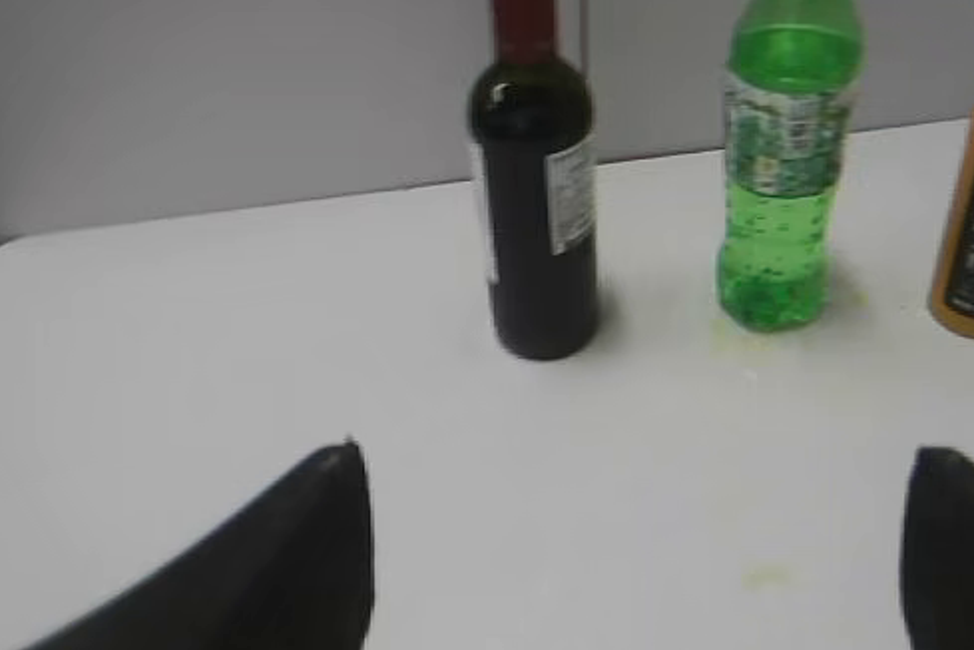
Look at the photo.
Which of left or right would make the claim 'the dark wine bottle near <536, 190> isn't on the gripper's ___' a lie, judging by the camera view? left
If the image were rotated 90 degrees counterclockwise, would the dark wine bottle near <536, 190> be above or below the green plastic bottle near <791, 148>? below
